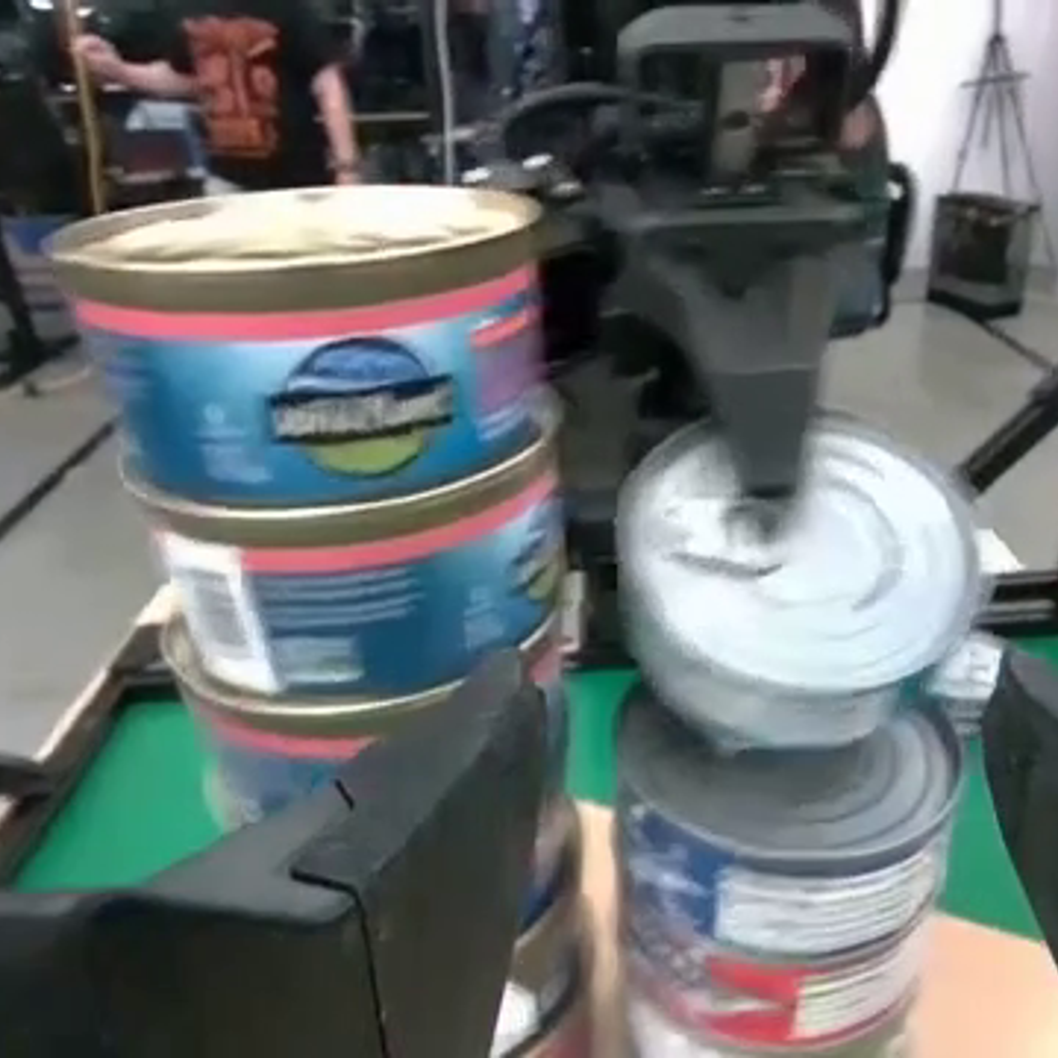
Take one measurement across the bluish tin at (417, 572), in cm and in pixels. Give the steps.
Actual size: about 7.4 cm
Edge pixels: (176, 595), (563, 559)
Size in the image = sqrt((563 - 176)^2 + (595 - 559)^2) = 389 px
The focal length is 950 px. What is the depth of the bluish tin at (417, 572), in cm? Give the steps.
Depth = focal length * actual size / size in the image = 950 * 7.4 / 389 = 18.1 cm
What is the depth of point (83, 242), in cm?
16.0
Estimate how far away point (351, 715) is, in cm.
18.1
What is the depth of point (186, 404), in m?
0.152
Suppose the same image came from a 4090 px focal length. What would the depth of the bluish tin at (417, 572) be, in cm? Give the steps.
Depth = focal length * actual size / size in the image = 4090 * 7.4 / 389 = 77.8 cm
